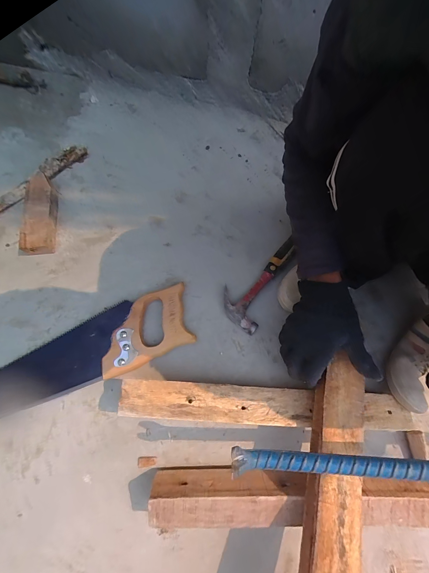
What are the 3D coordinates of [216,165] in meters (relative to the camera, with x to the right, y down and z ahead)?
(0.006, -0.310, 0.642)

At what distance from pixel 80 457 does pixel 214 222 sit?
0.508 metres

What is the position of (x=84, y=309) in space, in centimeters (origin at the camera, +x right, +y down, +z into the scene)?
(-25.7, 4.5, 49.6)

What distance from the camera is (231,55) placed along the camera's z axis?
59.9 cm

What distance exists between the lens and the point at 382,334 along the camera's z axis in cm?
48.7

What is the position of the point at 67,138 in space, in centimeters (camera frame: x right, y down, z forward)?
(-38.4, -38.7, 65.3)

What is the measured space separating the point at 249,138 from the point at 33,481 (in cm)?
85.2

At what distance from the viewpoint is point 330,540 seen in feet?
0.970

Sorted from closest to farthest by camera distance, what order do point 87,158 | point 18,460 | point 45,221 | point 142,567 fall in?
point 142,567 → point 18,460 → point 45,221 → point 87,158

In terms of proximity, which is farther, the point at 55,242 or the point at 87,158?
the point at 87,158

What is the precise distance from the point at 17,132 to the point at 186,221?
0.536 metres

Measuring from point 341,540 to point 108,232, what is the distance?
0.630 metres

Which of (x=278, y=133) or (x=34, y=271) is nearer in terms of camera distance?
(x=34, y=271)

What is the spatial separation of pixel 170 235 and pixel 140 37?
1.344ft

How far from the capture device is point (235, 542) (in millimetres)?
377

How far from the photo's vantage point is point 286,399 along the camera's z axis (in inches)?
15.59

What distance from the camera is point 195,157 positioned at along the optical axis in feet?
2.122

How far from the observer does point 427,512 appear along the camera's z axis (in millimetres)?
348

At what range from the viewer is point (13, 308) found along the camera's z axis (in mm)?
496

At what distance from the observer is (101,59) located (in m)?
0.671

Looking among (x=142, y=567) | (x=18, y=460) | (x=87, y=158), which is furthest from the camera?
(x=87, y=158)

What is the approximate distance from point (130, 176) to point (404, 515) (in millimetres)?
792

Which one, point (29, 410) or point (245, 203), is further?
point (245, 203)
